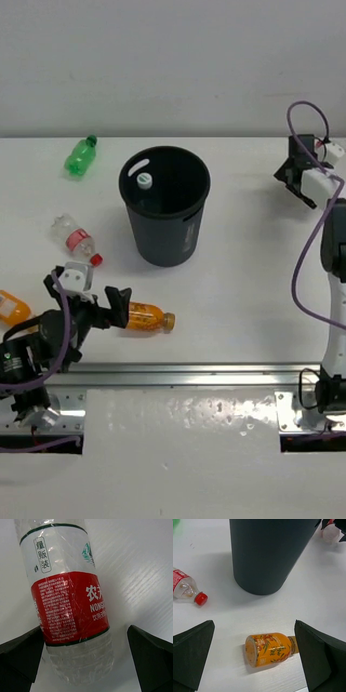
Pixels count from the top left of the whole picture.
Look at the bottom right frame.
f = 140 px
the bin at pixel column 268, row 555 distance (gripper tips) (mm) ... 165
the orange bottle at pixel column 268, row 649 axial distance ahead of gripper (mm) ... 26
L/R of the orange bottle at pixel column 268, row 649 w.r.t. gripper ... right
